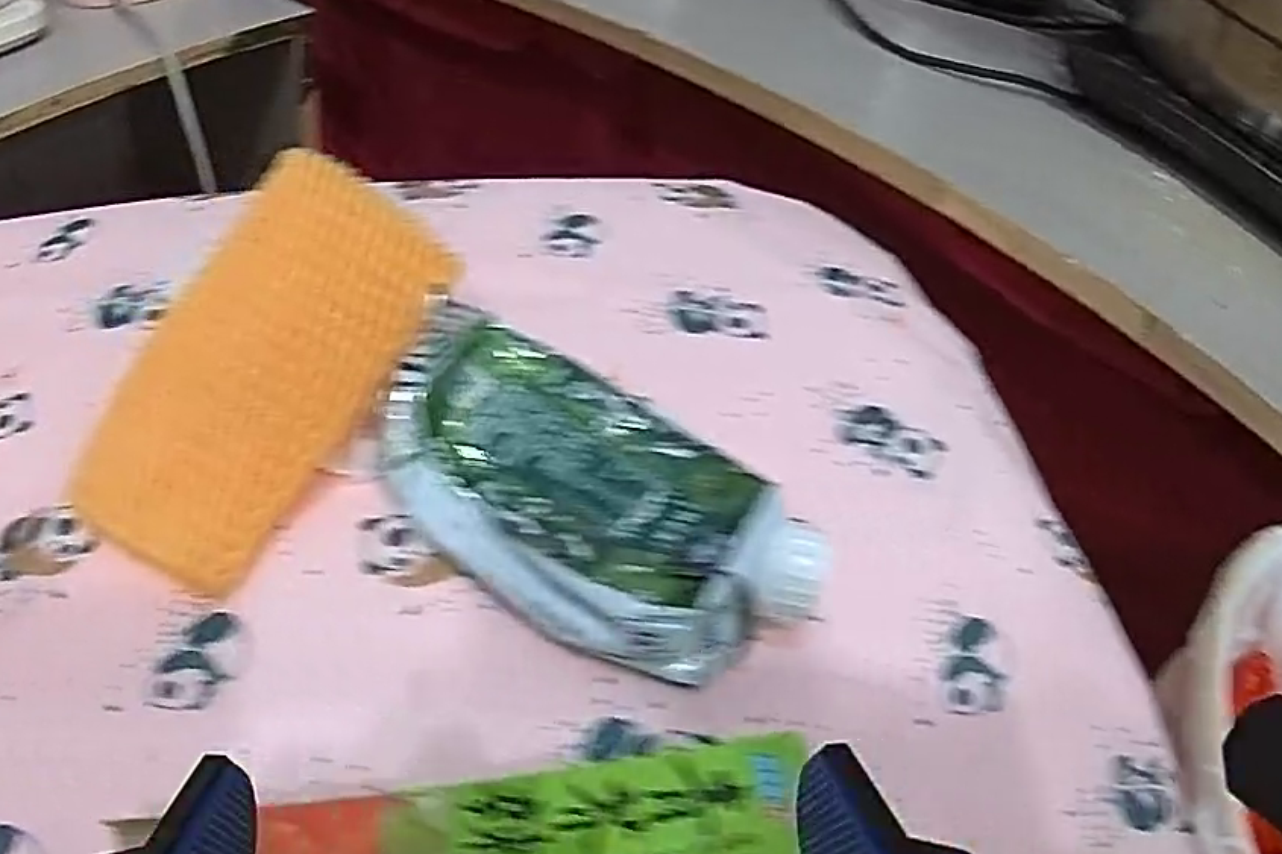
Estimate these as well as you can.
<question>Looking at a see-through print of this image from the printed side, is the crushed green-labelled bottle @ [593, 499] to the right or left of the orange sponge?</question>
<answer>right</answer>
<question>Of right or left, which half of the picture lacks the orange sponge?</question>
<answer>right</answer>
